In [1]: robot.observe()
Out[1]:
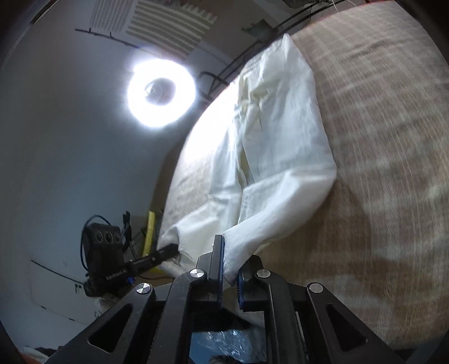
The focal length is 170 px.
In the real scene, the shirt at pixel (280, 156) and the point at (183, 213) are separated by 32.3 centimeters, point to point.
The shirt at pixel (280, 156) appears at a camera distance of 21.3 centimeters.
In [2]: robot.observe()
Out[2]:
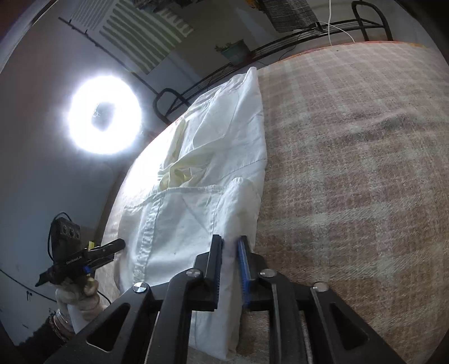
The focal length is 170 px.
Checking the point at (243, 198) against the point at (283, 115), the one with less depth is the point at (243, 198).
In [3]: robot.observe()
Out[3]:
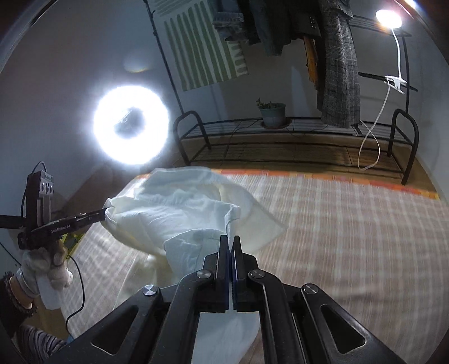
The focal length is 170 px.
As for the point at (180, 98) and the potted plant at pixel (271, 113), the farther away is the point at (180, 98).
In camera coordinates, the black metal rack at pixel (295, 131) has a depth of 79.4 centimeters.
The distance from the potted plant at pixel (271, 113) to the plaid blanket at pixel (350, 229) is 74.4 centimeters.
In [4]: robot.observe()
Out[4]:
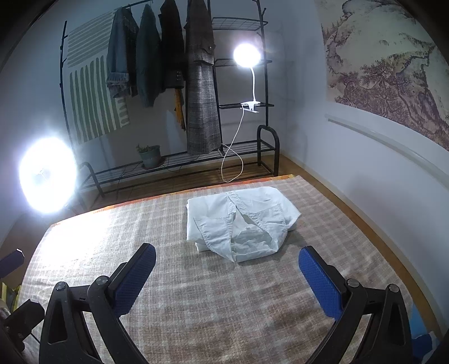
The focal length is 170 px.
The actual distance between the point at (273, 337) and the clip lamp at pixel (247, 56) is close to 99.6 centimeters.
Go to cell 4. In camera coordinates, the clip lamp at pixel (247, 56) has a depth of 62.9 centimeters.
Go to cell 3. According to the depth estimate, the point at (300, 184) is 37.4 centimeters from the camera.
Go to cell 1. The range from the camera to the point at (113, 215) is 209.9 centimeters.
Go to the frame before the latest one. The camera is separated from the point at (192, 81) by 83.3 centimeters.
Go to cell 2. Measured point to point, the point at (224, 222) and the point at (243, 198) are 2.4 centimeters apart.
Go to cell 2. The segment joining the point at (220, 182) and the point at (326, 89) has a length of 18.4 centimeters.
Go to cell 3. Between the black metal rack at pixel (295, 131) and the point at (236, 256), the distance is 86.0 centimeters.
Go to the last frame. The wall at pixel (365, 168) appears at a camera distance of 72.7 centimeters.
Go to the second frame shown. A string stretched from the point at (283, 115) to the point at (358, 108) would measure 9.5 centimeters.
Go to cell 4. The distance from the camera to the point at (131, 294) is 6.9 centimeters.
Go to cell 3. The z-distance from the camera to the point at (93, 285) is 29.5 centimeters.
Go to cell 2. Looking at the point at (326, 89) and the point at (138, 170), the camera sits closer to the point at (326, 89).
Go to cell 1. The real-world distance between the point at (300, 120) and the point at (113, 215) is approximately 259.1 centimeters.
